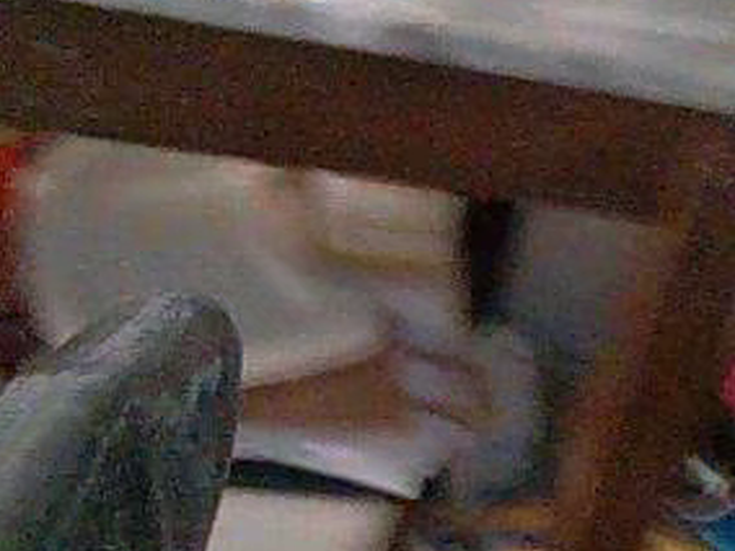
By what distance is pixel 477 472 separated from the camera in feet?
3.313

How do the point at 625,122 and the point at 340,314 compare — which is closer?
the point at 625,122

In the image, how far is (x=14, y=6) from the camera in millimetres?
475

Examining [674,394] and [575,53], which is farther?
[674,394]

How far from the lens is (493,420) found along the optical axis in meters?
1.008

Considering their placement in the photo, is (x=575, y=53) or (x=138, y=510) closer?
(x=138, y=510)

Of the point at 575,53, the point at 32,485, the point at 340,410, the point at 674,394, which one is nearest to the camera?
the point at 32,485

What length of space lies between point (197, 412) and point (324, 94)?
1.381 ft

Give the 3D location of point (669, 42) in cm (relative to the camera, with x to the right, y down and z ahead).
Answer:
(15.1, -11.7, 50.5)

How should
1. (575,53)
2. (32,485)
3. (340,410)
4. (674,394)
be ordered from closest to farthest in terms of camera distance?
(32,485), (575,53), (674,394), (340,410)

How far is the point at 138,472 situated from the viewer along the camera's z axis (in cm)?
7.9

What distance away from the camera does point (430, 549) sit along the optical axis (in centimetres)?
102.6

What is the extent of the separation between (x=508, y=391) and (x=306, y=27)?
0.658 metres

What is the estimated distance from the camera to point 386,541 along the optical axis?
972 millimetres

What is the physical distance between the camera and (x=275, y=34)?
47.7 centimetres

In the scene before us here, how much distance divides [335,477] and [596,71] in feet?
1.778

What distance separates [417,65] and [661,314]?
0.204 metres

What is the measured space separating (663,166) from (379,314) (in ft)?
1.686

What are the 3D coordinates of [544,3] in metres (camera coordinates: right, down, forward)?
(0.091, -0.140, 0.526)

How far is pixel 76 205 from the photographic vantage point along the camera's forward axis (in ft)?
3.506

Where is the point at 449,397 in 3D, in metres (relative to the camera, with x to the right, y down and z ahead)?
(0.078, 0.115, 0.979)

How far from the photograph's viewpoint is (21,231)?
1.029 meters
